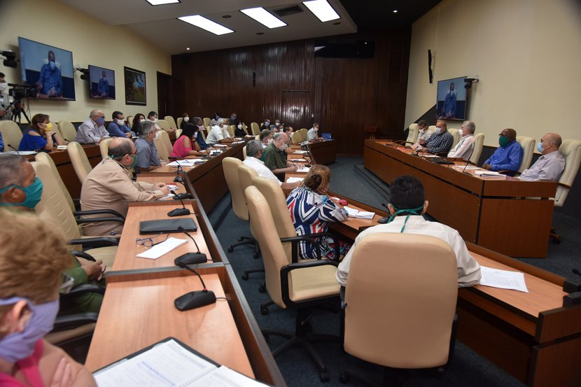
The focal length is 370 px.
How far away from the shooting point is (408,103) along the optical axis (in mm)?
12570

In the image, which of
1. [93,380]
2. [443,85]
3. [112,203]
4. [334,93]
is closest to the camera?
[93,380]

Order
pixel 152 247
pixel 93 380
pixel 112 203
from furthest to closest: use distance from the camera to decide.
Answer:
pixel 112 203 → pixel 152 247 → pixel 93 380

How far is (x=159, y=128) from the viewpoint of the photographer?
861cm

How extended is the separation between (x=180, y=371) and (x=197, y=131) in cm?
607

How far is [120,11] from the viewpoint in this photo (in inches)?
308

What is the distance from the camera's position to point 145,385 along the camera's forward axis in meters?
0.91

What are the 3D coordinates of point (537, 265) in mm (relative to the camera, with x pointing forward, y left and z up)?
(3639, -2400, -701)

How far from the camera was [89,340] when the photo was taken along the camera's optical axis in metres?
1.62

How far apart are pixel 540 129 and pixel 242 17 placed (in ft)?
23.8

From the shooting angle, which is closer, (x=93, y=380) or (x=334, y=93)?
(x=93, y=380)

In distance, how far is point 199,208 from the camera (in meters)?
2.51

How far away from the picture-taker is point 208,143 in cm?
839

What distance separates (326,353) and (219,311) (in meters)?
1.22

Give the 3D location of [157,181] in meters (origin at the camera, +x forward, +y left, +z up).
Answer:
(3.70, 1.31, 0.12)

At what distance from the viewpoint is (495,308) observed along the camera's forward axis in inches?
64.9

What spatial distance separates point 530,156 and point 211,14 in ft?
24.1

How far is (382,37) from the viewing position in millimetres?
12523

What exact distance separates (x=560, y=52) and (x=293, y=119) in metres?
8.91

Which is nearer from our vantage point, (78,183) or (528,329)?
(528,329)

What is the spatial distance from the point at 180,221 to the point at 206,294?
95 centimetres

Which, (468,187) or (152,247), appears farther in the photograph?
(468,187)

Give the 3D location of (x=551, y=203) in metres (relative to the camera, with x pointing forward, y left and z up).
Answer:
(3.65, -2.54, -0.10)
